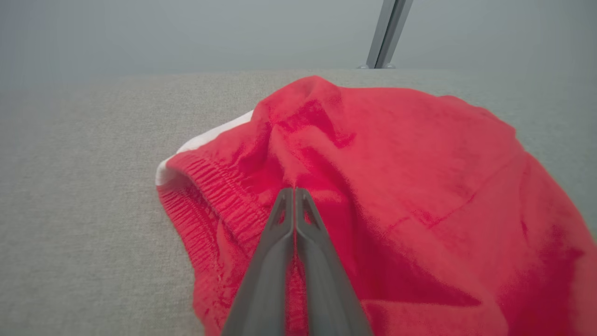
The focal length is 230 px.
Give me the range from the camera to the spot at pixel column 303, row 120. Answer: roughly 150 mm
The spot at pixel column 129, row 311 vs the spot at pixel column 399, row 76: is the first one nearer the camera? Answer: yes
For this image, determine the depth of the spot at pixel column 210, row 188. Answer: roughly 114 mm
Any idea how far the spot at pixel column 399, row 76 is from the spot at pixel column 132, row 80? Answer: roughly 320 mm
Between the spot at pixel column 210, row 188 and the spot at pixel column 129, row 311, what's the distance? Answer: roughly 68 mm
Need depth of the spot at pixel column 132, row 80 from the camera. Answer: roughly 262 mm
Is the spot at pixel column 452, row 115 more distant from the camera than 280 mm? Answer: no
